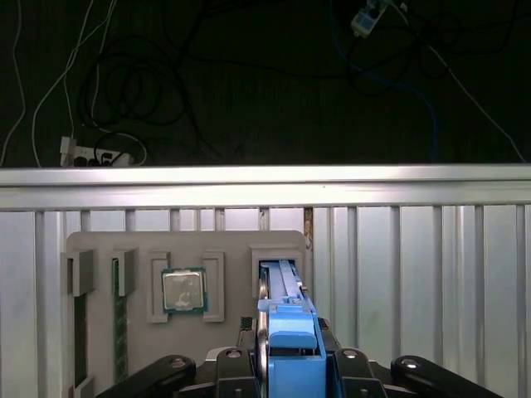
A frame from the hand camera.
Q: Would a 2 cm slot accommodate the processor chip at (183,290) widthwise?
A: no
Q: Tell me which of the grey fixture at (192,242) and the disk at (286,327) is more distant from the lens.
A: From the camera's viewpoint, the farther of the grey fixture at (192,242) and the disk at (286,327) is the grey fixture.
Q: What's the spatial distance between the disk at (286,327) and the processor chip at (183,290), in cm?
A: distance from the disk at (286,327) to the processor chip at (183,290) is roughly 16.6 cm
